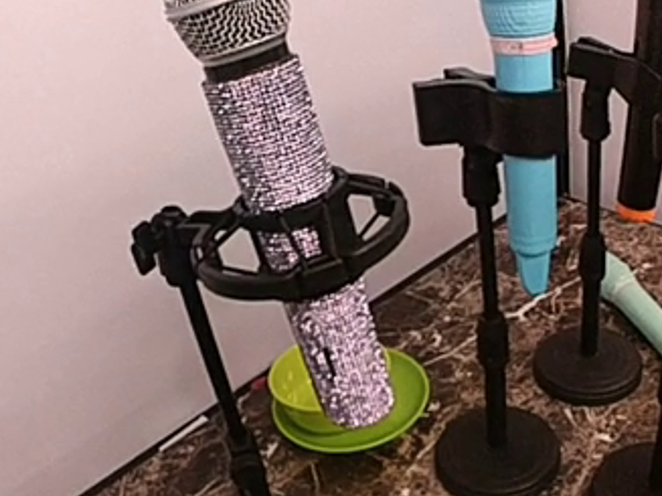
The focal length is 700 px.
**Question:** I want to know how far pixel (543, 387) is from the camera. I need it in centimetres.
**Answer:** 63.0cm.

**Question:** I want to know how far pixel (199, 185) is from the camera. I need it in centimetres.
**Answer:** 65.3cm.

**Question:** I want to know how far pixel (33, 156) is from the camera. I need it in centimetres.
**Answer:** 54.0cm.

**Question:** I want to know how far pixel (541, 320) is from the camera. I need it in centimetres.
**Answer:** 72.8cm.

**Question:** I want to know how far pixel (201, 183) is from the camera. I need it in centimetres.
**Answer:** 65.4cm.

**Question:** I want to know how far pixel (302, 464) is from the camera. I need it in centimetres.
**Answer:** 60.4cm.

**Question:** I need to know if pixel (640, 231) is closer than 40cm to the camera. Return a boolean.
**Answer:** False

